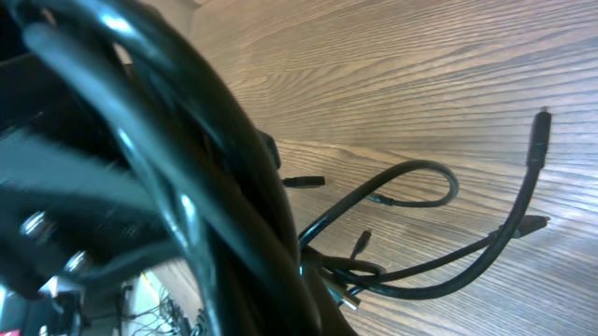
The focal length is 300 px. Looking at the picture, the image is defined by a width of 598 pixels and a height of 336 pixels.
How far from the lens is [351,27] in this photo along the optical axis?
44.3cm

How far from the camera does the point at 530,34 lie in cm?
27.9

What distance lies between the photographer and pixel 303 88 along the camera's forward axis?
1.652 ft

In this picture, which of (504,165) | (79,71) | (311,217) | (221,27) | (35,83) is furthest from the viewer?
(221,27)

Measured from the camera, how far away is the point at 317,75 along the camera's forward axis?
483mm

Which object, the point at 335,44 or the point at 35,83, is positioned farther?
the point at 335,44

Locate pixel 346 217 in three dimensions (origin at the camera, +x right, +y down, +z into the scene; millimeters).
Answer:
(66, 69, 405)

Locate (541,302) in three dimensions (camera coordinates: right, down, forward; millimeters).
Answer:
(203, 113, 249)

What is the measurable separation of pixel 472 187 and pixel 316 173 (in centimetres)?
21.4

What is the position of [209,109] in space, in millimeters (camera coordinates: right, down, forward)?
(-17, -11, 59)

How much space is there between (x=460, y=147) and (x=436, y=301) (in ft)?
0.525

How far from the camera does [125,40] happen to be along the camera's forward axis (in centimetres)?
5.7

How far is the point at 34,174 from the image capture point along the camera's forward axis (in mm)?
88

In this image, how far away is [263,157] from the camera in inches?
2.52

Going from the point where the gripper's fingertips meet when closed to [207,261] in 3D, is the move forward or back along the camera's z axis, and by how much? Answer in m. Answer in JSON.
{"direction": "back", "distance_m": 0.037}

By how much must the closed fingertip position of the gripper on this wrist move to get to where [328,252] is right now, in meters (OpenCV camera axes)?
(0.044, 0.084, 0.324)

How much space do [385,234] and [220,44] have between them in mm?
636

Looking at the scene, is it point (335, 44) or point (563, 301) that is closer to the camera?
point (563, 301)

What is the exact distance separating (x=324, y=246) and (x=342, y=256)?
3.2 cm

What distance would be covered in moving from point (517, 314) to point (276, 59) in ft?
1.671

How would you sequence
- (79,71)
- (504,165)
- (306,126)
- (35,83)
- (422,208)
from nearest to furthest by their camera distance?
(79,71), (35,83), (504,165), (422,208), (306,126)

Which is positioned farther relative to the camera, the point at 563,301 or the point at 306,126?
the point at 306,126

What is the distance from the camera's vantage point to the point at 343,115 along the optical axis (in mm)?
432

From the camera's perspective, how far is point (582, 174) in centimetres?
24.1

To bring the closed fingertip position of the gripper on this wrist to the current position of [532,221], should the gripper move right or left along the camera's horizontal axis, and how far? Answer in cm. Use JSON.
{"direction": "right", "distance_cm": 20.3}

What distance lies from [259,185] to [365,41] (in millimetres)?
412

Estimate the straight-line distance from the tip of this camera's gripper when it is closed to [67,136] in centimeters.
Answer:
10.0
